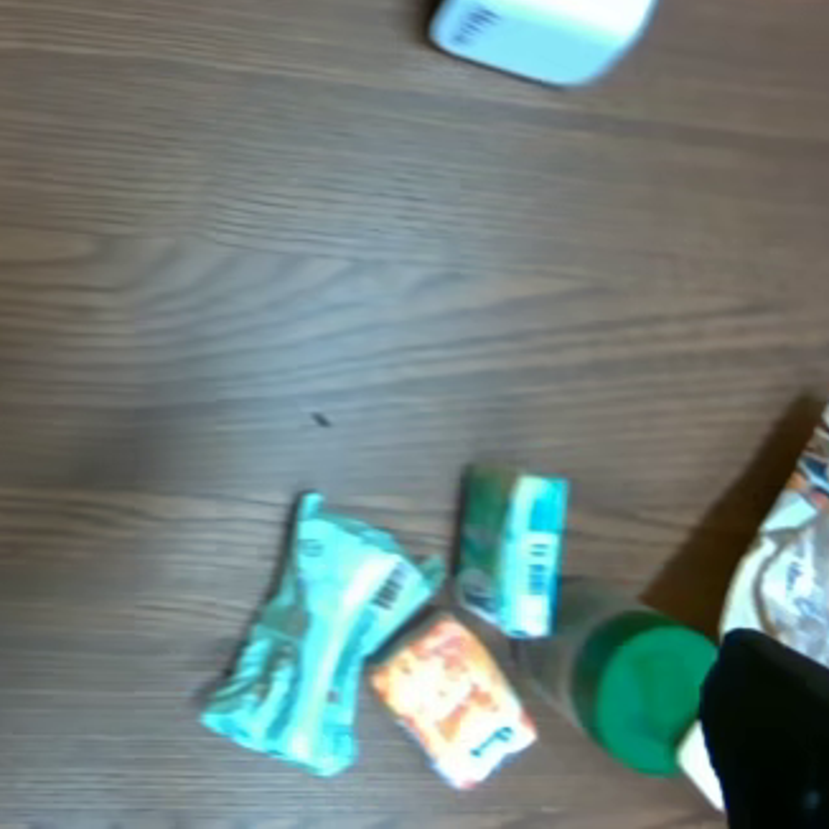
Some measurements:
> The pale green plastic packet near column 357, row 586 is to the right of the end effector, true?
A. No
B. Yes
B
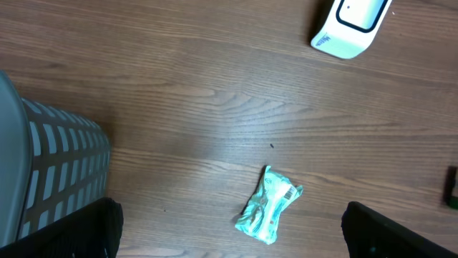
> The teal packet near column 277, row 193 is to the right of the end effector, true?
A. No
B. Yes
B
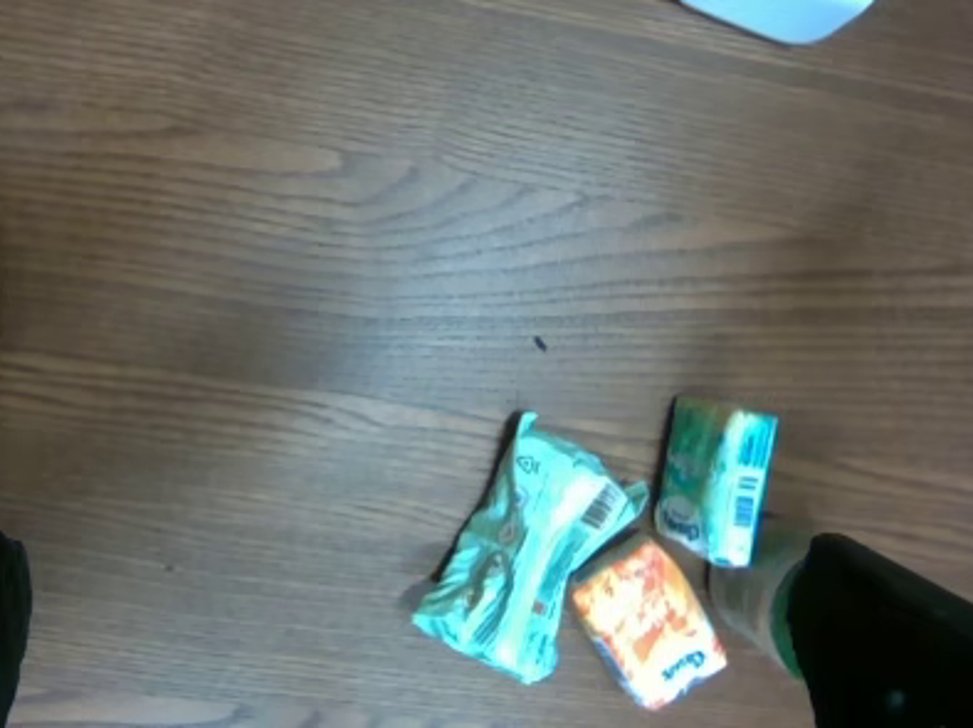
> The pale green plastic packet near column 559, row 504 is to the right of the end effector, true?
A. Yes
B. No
A
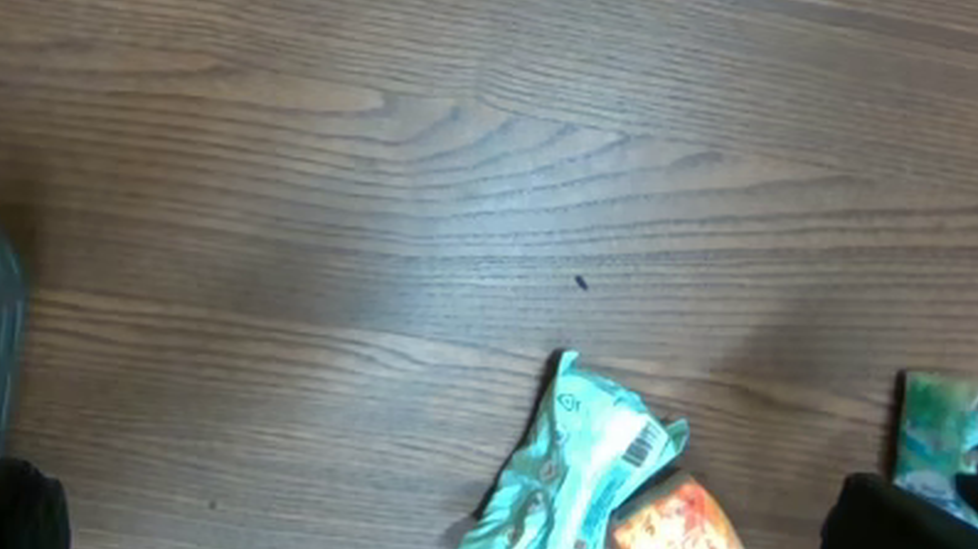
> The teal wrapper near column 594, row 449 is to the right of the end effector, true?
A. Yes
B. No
A
